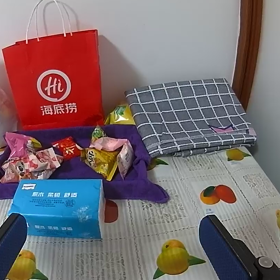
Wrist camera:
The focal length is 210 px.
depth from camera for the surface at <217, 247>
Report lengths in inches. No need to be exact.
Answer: The camera is 3 inches from the surface at <217, 247>.
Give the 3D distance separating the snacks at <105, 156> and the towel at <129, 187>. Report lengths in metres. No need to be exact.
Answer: My estimate is 0.09 metres.
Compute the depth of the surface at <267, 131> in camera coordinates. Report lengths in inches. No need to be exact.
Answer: Looks like 24 inches.
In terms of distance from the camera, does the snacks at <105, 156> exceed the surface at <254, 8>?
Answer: no
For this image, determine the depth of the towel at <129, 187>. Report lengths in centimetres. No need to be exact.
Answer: 38 centimetres from the camera.
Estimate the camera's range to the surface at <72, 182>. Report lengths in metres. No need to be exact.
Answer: Looks like 0.35 metres.
